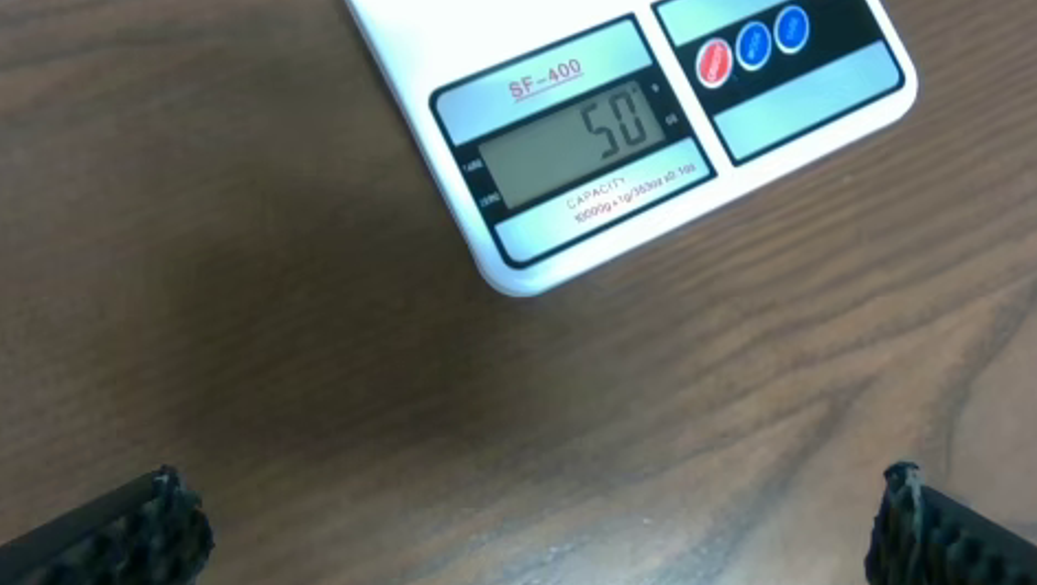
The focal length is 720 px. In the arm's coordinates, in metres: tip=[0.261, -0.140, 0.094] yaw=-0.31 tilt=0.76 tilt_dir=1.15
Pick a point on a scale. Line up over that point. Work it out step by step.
Scale: at (633, 40)
Where the gripper would land: (499, 508)
Error right in the picture ≈ 0.034 m
Error up in the picture ≈ 0.132 m
Picture right, in the arm's axes = (cos(yaw), sin(yaw)) = (cos(-0.31), sin(-0.31)) = (0.952, -0.305)
Picture up, in the arm's axes = (-sin(yaw), cos(yaw)) = (0.305, 0.952)
Move = error right · picture right + error up · picture up = 0.034 · (0.952, -0.305) + 0.132 · (0.305, 0.952) = (0.073, 0.115) m
Goal = tip + move = (0.261, -0.140) + (0.073, 0.115) = (0.334, -0.025) m
Distance to move = √(0.073² + 0.115²) = 0.136 m
Already lined up (within 0.02 m)? 0.136 ≥ 0.02, so no
